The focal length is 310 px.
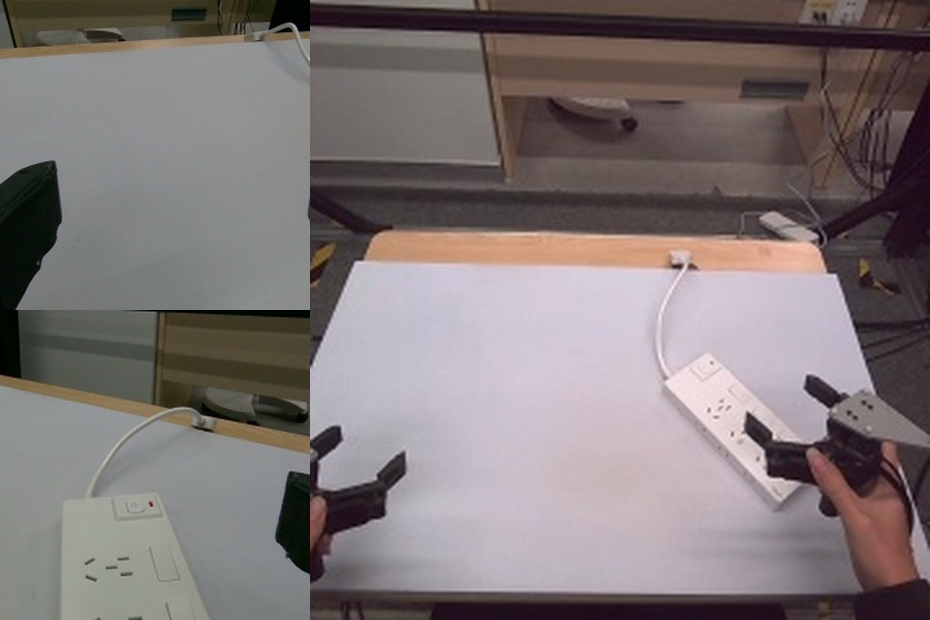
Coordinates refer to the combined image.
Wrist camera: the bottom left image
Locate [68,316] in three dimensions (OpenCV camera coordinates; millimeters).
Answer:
(-455, -788, 1561)

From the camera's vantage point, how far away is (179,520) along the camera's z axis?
0.931 ft

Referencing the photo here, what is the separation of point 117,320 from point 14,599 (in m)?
1.513

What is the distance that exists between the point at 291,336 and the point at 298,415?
2.454 feet

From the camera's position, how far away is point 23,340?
1.729 metres

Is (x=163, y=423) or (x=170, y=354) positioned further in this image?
(x=170, y=354)

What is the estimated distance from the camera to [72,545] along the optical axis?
21.5 centimetres

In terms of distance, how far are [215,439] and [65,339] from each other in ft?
4.881

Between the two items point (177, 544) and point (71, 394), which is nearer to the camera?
point (177, 544)

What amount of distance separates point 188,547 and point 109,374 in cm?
149.8

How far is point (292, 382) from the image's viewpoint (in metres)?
1.371

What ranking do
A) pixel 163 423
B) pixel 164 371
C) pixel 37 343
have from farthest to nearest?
pixel 37 343, pixel 164 371, pixel 163 423

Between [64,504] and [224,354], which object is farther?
[224,354]

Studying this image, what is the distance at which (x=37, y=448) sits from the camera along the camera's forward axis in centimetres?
37.3

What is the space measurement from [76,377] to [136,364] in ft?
1.256

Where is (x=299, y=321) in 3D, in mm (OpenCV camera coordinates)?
(537, -544, 1265)

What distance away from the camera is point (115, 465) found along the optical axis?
35.1 centimetres

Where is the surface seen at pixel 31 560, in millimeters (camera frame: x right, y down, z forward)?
(-96, 75, 229)

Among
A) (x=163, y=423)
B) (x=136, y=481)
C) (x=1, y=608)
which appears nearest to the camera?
(x=1, y=608)

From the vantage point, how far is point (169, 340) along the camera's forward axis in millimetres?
1465

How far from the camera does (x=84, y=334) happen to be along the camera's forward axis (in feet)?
5.159

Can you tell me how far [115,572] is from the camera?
200 millimetres

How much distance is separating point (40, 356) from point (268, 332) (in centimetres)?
120.4
